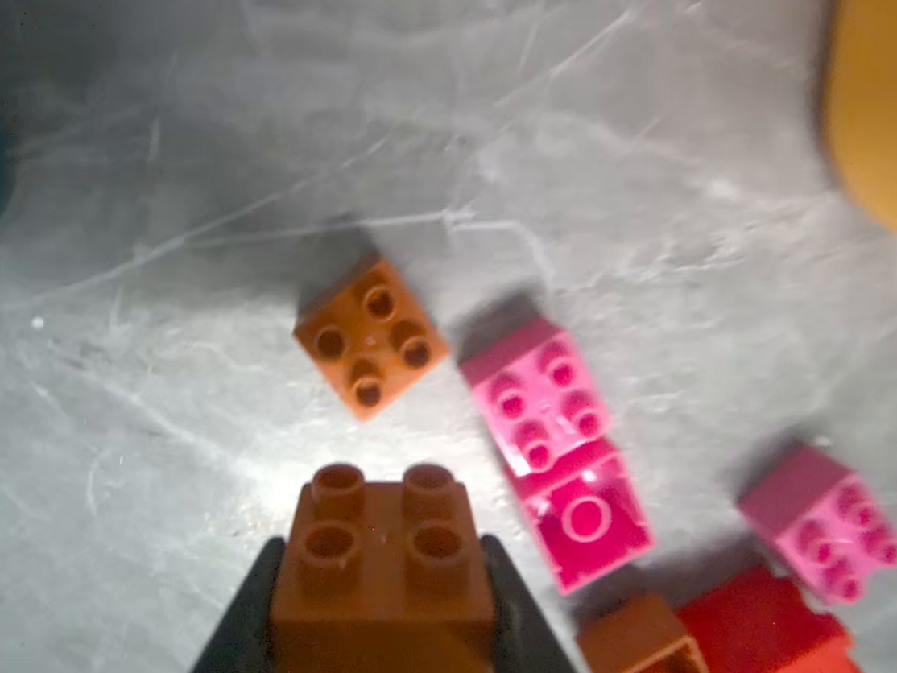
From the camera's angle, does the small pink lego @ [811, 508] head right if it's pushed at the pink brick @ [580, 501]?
no

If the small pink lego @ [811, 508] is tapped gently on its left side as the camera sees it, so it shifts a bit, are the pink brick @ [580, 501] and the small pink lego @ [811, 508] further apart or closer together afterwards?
further apart

